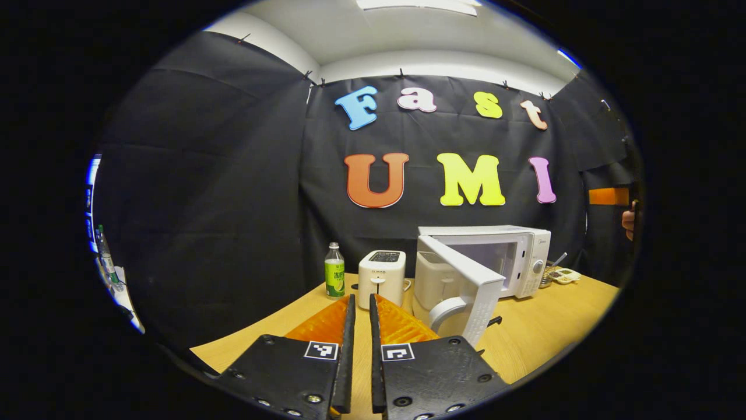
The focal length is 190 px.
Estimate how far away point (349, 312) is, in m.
0.102
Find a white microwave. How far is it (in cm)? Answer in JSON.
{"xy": [513, 256], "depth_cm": 41.7}
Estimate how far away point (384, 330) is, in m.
0.080
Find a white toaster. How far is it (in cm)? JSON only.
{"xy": [382, 274], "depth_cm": 44.4}
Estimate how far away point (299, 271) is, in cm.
85.4
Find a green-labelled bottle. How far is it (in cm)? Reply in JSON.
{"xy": [334, 271], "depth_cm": 50.9}
